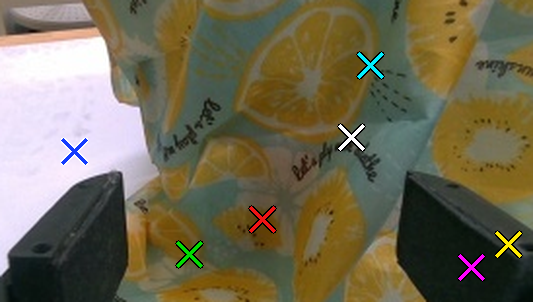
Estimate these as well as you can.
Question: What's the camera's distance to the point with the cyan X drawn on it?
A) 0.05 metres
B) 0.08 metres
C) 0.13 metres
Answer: C

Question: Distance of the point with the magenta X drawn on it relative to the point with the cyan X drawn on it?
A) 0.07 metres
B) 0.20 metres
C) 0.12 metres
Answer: A

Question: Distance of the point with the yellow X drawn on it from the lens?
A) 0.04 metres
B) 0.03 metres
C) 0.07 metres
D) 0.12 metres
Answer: C

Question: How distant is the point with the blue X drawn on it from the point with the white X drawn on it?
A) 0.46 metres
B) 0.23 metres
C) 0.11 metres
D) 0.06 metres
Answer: B

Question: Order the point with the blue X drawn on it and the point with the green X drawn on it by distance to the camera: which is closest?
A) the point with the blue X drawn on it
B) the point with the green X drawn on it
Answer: B

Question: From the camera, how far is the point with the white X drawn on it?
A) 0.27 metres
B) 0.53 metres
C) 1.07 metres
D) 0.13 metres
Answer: D

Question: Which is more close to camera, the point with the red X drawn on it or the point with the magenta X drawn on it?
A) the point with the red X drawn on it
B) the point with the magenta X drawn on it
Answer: B

